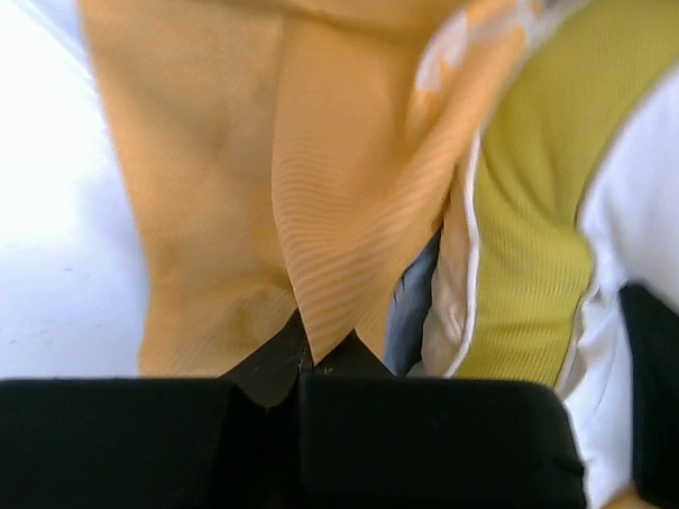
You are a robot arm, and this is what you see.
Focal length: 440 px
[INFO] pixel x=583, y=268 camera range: 15.4 cm
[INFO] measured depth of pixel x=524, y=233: 15.1 cm
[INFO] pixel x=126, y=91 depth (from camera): 15.7 cm
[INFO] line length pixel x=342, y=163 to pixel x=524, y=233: 6.8 cm
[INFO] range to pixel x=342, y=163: 16.0 cm
